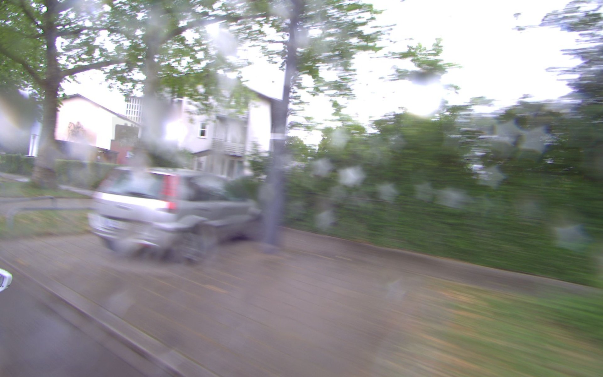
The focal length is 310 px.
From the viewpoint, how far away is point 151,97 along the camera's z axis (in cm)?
899

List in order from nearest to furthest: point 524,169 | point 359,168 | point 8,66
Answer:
point 524,169 → point 359,168 → point 8,66

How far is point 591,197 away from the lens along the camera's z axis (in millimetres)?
6508

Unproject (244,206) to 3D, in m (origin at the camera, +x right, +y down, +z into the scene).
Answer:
(-1.30, 0.22, 6.91)

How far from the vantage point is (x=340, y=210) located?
31.0ft

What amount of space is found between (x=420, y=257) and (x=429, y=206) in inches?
53.1

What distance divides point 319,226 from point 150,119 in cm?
593

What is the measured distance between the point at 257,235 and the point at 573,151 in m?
7.89

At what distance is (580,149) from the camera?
6672mm

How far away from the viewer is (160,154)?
16420 millimetres

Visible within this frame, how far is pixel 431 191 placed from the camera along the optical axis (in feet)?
27.2

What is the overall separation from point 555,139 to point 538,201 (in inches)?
56.7

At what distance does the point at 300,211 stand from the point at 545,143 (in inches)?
265

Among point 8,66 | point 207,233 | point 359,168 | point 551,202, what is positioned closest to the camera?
point 207,233

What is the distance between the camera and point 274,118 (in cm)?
633

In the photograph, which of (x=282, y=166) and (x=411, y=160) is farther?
(x=411, y=160)

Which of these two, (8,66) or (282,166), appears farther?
(8,66)

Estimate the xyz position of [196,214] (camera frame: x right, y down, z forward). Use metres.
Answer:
(-1.77, 0.29, 5.16)

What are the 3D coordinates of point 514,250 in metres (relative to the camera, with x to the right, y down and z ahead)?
(4.92, 1.19, 7.21)

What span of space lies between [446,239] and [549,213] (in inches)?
87.6

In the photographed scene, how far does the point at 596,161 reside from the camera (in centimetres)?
641

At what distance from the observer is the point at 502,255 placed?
734cm

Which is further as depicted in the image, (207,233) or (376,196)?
(376,196)
